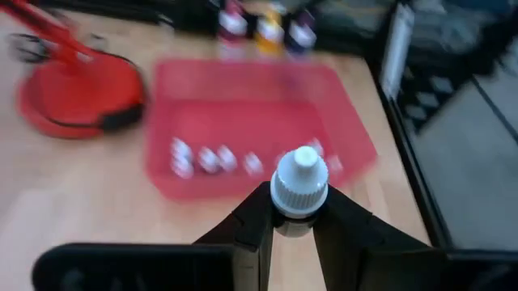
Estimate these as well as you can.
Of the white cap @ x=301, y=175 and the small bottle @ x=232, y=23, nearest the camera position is the white cap.
